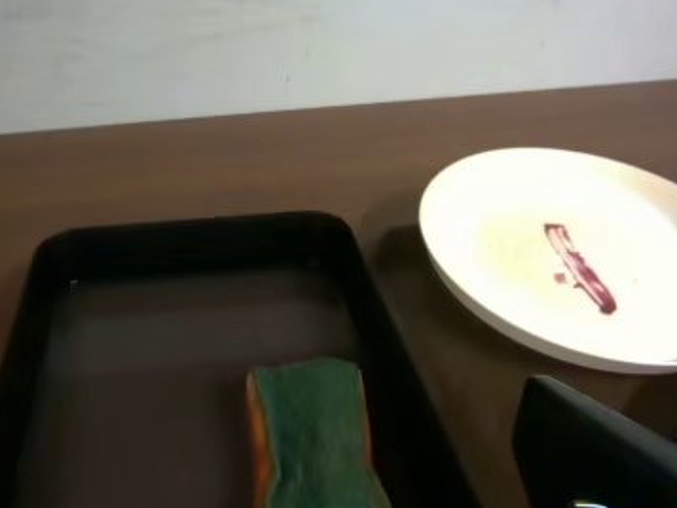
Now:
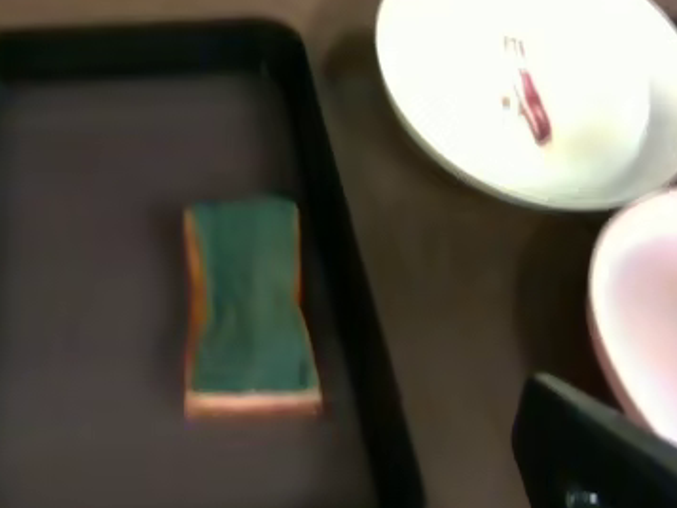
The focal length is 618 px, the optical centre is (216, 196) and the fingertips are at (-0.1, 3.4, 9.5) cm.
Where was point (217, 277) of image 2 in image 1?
[281, 434]
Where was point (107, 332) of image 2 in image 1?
[166, 505]
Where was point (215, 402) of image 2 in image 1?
out of view
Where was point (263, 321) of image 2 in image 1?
[333, 475]
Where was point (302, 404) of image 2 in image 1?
out of view
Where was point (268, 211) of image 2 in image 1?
[330, 368]
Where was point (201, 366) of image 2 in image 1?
out of view
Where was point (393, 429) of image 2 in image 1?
out of view
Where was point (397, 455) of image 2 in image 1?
out of view
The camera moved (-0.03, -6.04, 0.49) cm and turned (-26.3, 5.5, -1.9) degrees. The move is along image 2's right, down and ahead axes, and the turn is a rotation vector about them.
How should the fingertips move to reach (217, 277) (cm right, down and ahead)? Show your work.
In image 1: (281, 434)
Lens distortion: small
Without the rotation = (281, 434) rotated by (26.3, -5.5, 1.9) degrees = (215, 140)
Parallax in y = 140 - 277 = -137 px
Pixels from centre = 140 - 196 = -56 px
Depth = (focal length * move down - pixels from centre * move ahead) / parallax = (618 * (-6.04) - (-56) * 0.49) / (-137) = (-3732.72 - (-27.44)) / (-137) = -3705.28 / (-137) = 27.0 cm
Right of the camera = (x - centre x) * depth / focal length = (217 - 216) * 27.0 / 618 = 0.0 cm
Down from the camera = (y - centre y) * depth / focal length = (277 - 196) * 27.0 / 618 = 3.5 cm
Offset = (right, down, depth) - fingertips = (0.0, 3.5, 27.0) - (-0.1, 3.4, 9.5) = (0.1, 0.1, 17.5) cm
Between the fingers? no
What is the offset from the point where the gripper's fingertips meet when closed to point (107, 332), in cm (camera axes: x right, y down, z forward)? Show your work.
In image 1: (166, 505)
Lens distortion: small
Without the rotation = (166, 505) rotated by (26.3, -5.5, 1.9) degrees = (108, 198)
Parallax in y = 198 - 332 = -134 px
Pixels from centre = 198 - 196 = 2 px
Depth = (focal length * move down - pixels from centre * move ahead) / parallax = (618 * (-6.04) - 2 * 0.49) / (-134) = (-3732.72 - 0.98) / (-134) = -3733.7 / (-134) = 27.9 cm
Right of the camera = (x - centre x) * depth / focal length = (107 - 216) * 27.9 / 618 = -4.9 cm
Down from the camera = (y - centre y) * depth / focal length = (332 - 196) * 27.9 / 618 = 6.1 cm
Offset = (right, down, depth) - fingertips = (-4.9, 6.1, 27.9) - (-0.1, 3.4, 9.5) = (-4.8, 2.7, 18.4) cm
Between the fingers? no
